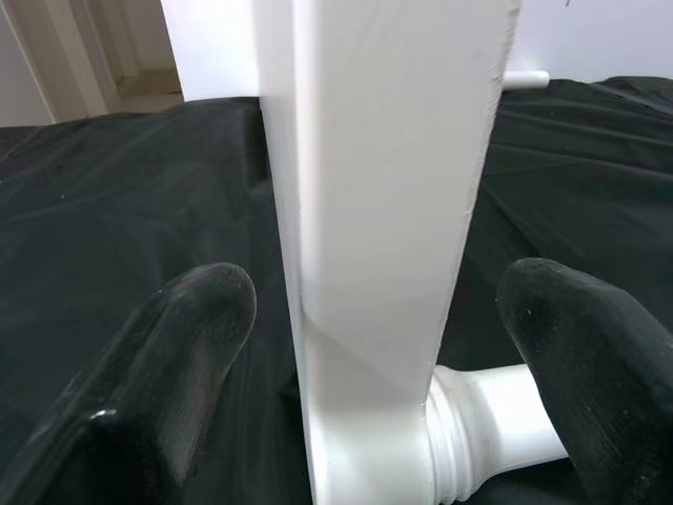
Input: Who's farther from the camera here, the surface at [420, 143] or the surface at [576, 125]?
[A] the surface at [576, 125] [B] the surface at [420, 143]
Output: A
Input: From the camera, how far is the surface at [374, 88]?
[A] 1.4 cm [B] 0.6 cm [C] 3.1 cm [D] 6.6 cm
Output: D
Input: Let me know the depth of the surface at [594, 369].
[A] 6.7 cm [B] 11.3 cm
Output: A
